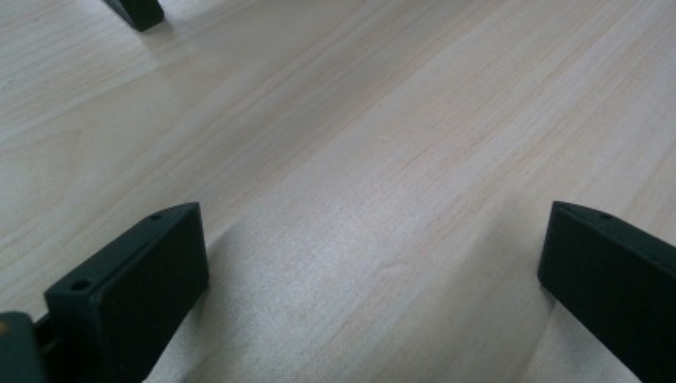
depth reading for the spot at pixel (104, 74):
19.4cm
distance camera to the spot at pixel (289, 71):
19.1cm
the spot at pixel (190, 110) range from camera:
17.9cm
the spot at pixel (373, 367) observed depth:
12.1cm
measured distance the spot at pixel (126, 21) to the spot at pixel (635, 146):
28.8cm
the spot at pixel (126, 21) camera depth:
21.2cm
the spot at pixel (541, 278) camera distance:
12.2cm
